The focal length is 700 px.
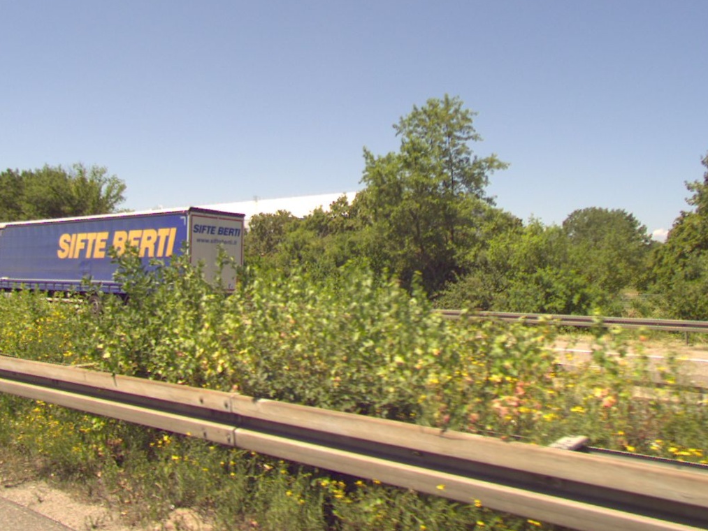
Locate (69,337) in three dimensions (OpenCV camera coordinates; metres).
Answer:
(-3.09, 0.76, 7.37)

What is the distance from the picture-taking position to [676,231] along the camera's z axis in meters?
56.3

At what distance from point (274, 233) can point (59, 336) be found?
16.0 m

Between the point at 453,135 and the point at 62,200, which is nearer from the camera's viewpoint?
the point at 453,135

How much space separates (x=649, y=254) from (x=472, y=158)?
832 centimetres

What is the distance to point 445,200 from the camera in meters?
29.0

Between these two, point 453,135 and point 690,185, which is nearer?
point 690,185

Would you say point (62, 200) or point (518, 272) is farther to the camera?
point (62, 200)

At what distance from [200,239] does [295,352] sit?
8.08 meters

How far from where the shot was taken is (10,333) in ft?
25.7

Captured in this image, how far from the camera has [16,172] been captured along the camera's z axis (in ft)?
248

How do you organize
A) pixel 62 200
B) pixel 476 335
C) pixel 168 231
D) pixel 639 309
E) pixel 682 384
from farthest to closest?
pixel 62 200 > pixel 639 309 > pixel 168 231 > pixel 682 384 > pixel 476 335

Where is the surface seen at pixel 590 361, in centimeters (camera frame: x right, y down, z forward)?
(122, 48, 372)

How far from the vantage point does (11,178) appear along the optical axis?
75.6m

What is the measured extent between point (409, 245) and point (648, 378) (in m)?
25.0

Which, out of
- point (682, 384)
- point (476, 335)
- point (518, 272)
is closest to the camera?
point (476, 335)

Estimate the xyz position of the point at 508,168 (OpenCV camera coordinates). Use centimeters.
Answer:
(665, -414, 3091)

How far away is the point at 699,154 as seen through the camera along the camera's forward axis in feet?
81.1

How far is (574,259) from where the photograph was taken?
86.2 feet

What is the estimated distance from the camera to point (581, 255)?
2699 centimetres

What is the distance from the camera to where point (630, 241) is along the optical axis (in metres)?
27.3

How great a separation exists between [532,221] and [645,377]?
2475 centimetres

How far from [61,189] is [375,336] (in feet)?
241
